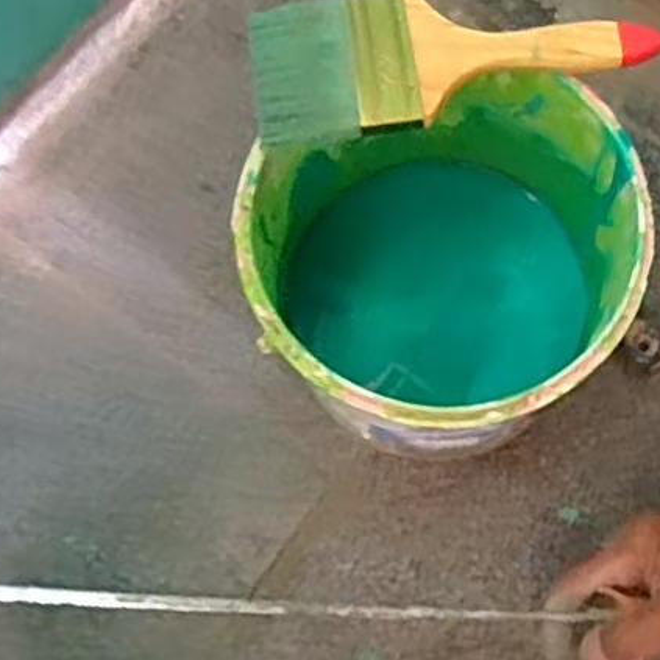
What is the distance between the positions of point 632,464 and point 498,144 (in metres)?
0.209

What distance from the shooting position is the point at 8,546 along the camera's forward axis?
0.569 metres

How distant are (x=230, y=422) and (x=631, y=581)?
25.1 cm

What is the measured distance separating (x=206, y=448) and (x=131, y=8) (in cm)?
30.7

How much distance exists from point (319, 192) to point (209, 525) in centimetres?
20.2

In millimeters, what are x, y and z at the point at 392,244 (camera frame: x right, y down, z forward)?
(38, -52, 545)

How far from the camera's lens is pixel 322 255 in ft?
1.803

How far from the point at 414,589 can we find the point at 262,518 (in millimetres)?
96

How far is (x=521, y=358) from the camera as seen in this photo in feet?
1.701

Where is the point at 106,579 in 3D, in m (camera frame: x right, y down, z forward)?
(-0.120, 0.135, 0.555)

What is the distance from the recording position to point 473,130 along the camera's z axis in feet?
1.643

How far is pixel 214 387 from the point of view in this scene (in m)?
0.580

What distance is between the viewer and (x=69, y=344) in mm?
599

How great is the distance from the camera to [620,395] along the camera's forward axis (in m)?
0.551

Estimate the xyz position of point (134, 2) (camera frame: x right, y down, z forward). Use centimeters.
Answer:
(-13.5, -22.9, 63.9)

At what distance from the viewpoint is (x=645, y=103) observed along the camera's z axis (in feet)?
1.969

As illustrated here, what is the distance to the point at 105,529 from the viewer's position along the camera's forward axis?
0.566 metres
